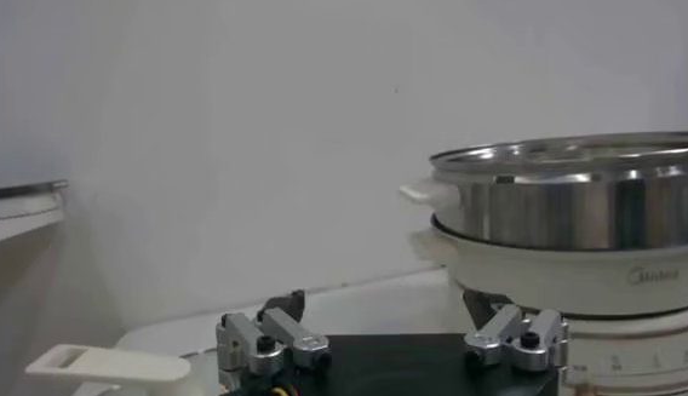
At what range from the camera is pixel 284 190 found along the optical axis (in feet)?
2.188

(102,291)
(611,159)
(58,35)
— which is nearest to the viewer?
(611,159)

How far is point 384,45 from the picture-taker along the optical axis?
646 mm

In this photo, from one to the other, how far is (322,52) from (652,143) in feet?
1.532

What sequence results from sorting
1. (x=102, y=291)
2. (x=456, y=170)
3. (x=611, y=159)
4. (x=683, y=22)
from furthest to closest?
1. (x=683, y=22)
2. (x=102, y=291)
3. (x=456, y=170)
4. (x=611, y=159)

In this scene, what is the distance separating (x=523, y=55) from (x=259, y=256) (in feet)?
1.891

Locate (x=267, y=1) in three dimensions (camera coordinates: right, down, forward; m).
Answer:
(-0.116, -0.296, 0.610)

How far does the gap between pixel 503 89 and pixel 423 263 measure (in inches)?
13.46

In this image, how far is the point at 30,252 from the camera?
0.630m

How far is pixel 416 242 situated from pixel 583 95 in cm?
53.2

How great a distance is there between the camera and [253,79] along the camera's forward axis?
62.8 cm

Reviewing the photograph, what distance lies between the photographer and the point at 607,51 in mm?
705

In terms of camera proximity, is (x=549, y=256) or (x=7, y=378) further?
(x=7, y=378)

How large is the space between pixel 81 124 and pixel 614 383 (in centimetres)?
72.2

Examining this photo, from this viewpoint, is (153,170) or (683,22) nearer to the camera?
(153,170)

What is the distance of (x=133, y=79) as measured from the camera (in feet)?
1.983

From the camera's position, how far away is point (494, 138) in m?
0.704

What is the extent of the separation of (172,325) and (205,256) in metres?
0.119

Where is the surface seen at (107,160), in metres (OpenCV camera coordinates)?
(-0.359, -0.057, 0.621)

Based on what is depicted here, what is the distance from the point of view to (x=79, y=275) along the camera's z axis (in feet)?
2.125

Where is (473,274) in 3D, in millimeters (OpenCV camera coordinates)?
(118, 70, 357)

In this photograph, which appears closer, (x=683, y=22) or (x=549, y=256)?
(x=549, y=256)

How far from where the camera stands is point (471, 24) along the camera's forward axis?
0.660 meters
